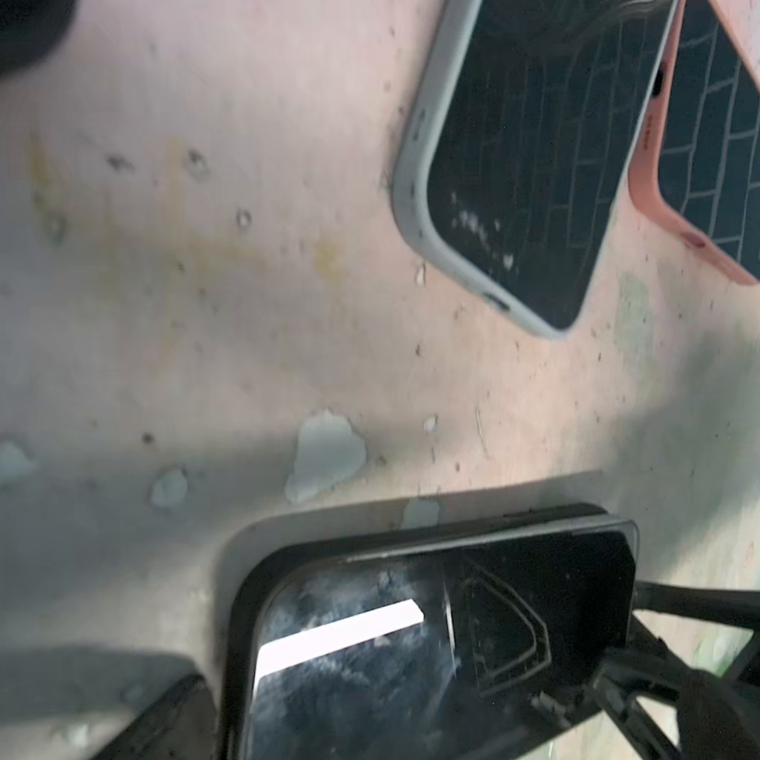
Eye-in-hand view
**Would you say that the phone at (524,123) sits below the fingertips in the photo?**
No.

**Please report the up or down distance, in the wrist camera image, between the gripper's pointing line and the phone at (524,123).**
Up by 3.8 inches.

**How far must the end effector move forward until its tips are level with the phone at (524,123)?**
2.9 inches.

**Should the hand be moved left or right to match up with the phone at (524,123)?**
Right.

